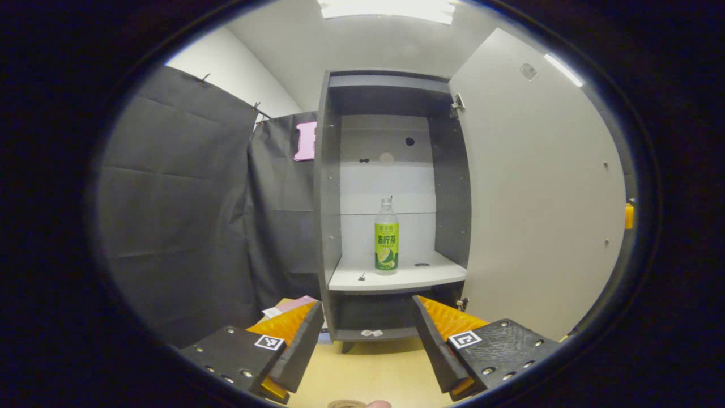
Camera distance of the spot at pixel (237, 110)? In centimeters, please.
89.0 centimeters

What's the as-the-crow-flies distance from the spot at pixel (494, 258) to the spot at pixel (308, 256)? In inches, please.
36.7 inches

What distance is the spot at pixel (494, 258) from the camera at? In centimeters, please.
31.3 centimeters

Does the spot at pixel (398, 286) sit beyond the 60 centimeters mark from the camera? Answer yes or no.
No

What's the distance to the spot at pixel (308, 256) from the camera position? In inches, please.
39.0 inches

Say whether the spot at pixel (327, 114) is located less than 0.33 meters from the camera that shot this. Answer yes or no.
No

